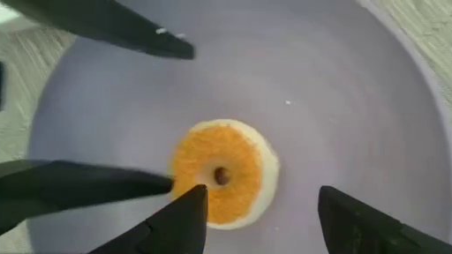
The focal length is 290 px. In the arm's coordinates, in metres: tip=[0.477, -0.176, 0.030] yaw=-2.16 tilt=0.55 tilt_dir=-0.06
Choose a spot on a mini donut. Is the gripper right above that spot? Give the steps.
Mini donut: pixel (222, 173)
Spot straight below the gripper: (271, 205)
Error right in the image ≈ -0.020 m
Error up in the image ≈ 0.014 m
Image right, in the arm's axes = (cos(yaw), sin(yaw)) = (cos(-2.16), sin(-2.16)) = (-0.556, -0.831)
Image up, in the arm's axes = (-sin(yaw), cos(yaw)) = (0.831, -0.556)
Move = error right × image right + error up × image up = -0.020 × (-0.556, -0.831) + 0.014 × (0.831, -0.556) = (0.023, 0.009) m
Target = tip + move = (0.477, -0.176) + (0.023, 0.009) = (0.500, -0.167) m
Distance to move = √(0.023² + 0.009²) = 0.025 m
Lined up (within 0.02 m)? 0.025 ≥ 0.02, so no
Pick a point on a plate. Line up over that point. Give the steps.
Plate: pixel (370, 132)
Spot straight below the gripper: (271, 205)
Error right in the image ≈ 0.042 m
Error up in the image ≈ 0.031 m
Image right, in the arm's axes = (cos(yaw), sin(yaw)) = (cos(-2.16), sin(-2.16)) = (-0.556, -0.831)
Image up, in the arm's axes = (-sin(yaw), cos(yaw)) = (0.831, -0.556)
Move = error right × image right + error up × image up = 0.042 × (-0.556, -0.831) + 0.031 × (0.831, -0.556) = (0.002, -0.052) m
Target = tip + move = (0.477, -0.176) + (0.002, -0.052) = (0.479, -0.228) m
Distance to move = √(0.002² + (-0.052)²) = 0.052 m
Already lined up (within 0.02 m)? 0.052 ≥ 0.02, so no
